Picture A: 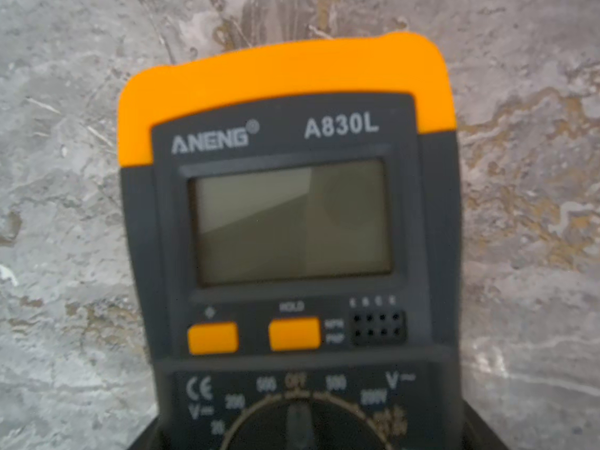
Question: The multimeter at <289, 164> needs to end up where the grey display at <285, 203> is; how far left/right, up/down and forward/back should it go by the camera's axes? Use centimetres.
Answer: 0.1 centimetres left; 0.7 centimetres down; 0.1 centimetres forward.

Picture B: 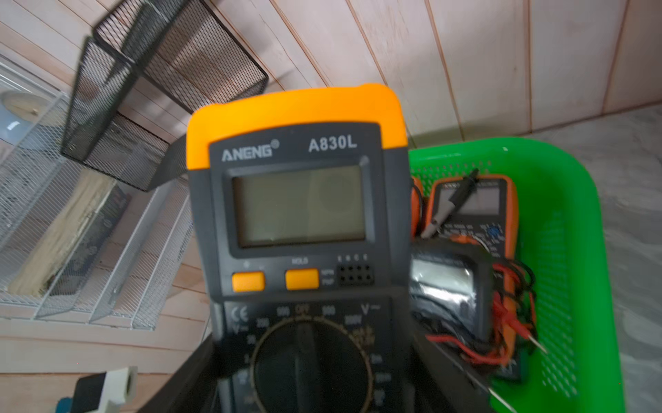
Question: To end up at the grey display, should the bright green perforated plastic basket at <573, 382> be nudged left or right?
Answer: Left.

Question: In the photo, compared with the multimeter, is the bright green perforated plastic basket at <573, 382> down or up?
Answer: Down.

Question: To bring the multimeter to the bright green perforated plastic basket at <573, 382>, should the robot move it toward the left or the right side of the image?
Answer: Right.

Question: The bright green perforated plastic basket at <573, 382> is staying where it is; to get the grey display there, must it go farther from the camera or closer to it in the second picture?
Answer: Farther.

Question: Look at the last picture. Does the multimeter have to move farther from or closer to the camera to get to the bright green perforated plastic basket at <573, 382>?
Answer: Farther.

